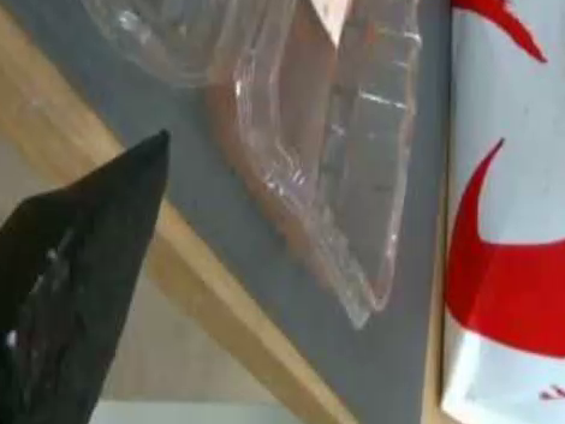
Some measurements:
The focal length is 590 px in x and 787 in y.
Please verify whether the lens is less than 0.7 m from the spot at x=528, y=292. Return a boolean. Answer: true
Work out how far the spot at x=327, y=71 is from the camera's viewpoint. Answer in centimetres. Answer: 24.9 cm
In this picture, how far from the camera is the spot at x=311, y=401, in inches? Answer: 9.8 in
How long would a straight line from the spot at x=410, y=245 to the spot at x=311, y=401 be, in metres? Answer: 0.127 m
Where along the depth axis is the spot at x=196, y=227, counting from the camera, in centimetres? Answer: 17.9 cm
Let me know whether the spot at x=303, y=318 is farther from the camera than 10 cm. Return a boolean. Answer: true
